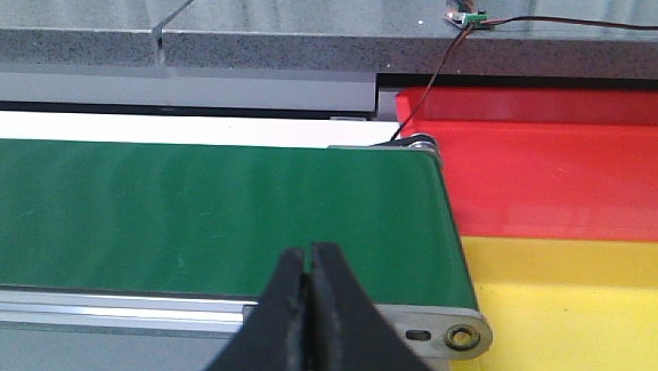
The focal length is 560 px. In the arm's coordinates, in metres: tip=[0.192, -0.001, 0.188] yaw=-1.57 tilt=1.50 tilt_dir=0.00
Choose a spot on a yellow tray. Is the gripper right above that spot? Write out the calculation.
Yellow tray: at (577, 309)
Going straight down, the gripper lands: below the image
Offset right in the image: about 0.159 m
Offset up in the image: about 0.180 m
Image right, in the arm's axes = (cos(yaw), sin(yaw)) = (cos(-1.57), sin(-1.57)) = (0.001, -1.000)
Image up, in the arm's axes = (-sin(yaw), cos(yaw)) = (1.000, 0.001)
Move = offset right * image right + offset up * image up = 0.159 * (0.001, -1.000) + 0.180 * (1.000, 0.001) = (0.180, -0.159) m
Goal = tip + move = (0.192, -0.001) + (0.180, -0.159) = (0.372, -0.160) m
Length of the move = sqrt(0.180^2 + (-0.159)^2) = 0.240 m
Lined up (within 0.02 m)? 0.240 >= 0.02, so no
